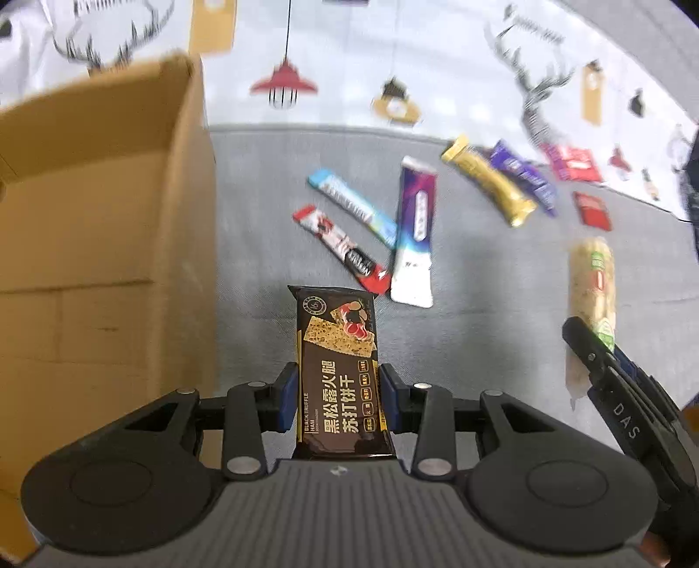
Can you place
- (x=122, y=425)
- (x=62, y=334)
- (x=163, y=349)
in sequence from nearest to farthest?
1. (x=122, y=425)
2. (x=163, y=349)
3. (x=62, y=334)

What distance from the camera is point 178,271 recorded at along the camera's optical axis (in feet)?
0.476

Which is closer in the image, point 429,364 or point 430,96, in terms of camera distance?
point 429,364

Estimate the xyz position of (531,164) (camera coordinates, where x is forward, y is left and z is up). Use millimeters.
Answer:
(361, -258, 173)

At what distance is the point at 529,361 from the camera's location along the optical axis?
281mm

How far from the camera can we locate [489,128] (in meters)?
0.358

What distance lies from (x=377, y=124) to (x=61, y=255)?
346 millimetres

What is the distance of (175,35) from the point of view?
27.3 centimetres

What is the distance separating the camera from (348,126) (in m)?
0.322

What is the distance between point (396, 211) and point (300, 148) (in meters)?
0.116

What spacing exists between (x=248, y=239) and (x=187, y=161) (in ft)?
0.382

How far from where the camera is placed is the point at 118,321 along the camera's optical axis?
205mm

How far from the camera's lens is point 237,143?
297mm

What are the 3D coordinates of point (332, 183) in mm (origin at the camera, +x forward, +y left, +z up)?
(297, 8, 103)

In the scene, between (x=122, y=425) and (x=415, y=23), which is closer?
(x=122, y=425)

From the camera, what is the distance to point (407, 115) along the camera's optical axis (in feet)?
1.103

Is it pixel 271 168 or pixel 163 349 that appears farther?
pixel 271 168

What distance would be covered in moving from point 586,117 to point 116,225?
0.675m

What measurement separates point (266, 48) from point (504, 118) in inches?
12.83

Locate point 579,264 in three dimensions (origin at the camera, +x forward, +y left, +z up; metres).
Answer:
(0.190, -0.173, 0.020)

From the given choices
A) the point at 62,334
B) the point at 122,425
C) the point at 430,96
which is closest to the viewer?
the point at 122,425

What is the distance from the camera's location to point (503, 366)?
0.901 ft

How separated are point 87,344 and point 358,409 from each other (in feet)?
0.699
